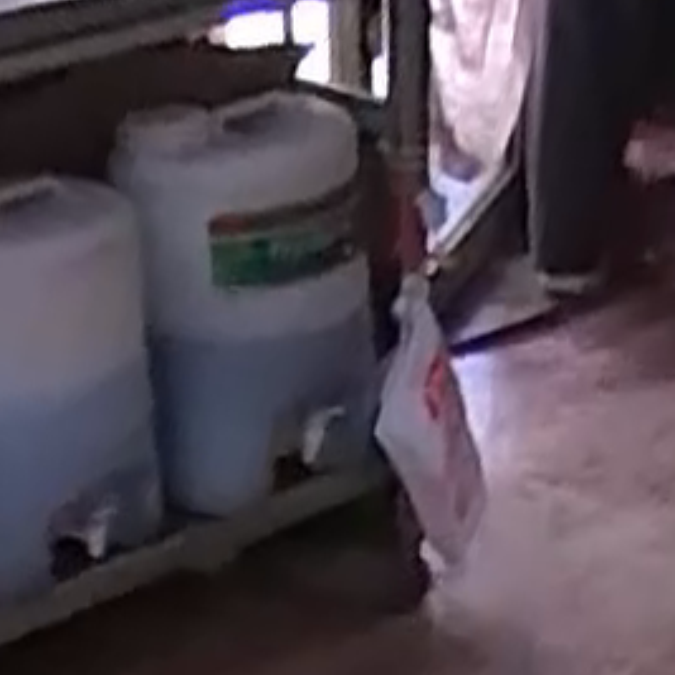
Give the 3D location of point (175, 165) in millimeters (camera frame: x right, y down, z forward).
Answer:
(-169, -178, 1848)

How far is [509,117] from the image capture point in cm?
290.9

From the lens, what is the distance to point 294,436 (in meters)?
2.000

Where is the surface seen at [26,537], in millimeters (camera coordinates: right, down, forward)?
(-316, 202, 1767)

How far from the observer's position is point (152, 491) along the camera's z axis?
197.4 centimetres

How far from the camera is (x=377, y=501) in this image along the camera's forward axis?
204.6 cm

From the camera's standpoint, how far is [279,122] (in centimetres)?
187.2

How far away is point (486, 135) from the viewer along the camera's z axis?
2.923 metres

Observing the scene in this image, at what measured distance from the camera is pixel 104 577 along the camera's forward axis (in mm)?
1887

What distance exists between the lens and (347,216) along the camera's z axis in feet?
6.516

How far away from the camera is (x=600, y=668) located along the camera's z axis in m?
1.957

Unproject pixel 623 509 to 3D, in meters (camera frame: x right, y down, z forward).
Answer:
(0.374, 0.226, 2.333)
